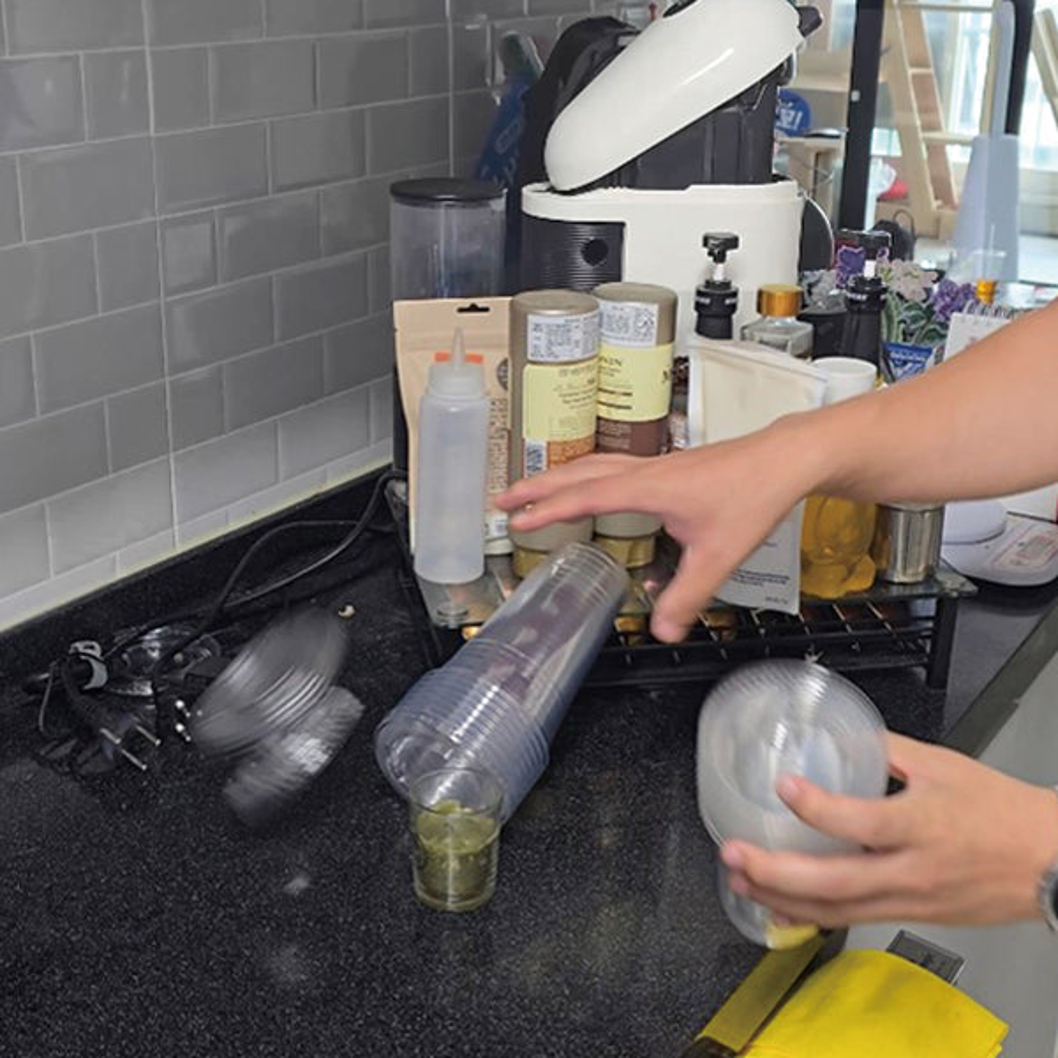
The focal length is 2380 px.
Q1. Grasp planning: width of the small bottle at pixel column 452, row 471 (metres)?
A1. 0.05 m

Q2. How much distance separates the camera from the plastic lid at pixel column 445, row 191 (metres)?
A2. 1.99 m

Q3. Figure out the length of the small bottle at pixel column 452, row 471. (in metres)
A3. 0.19 m

Q4. wondering how long the plastic lid at pixel column 445, row 191 is
(in metres)
A4. 0.10 m

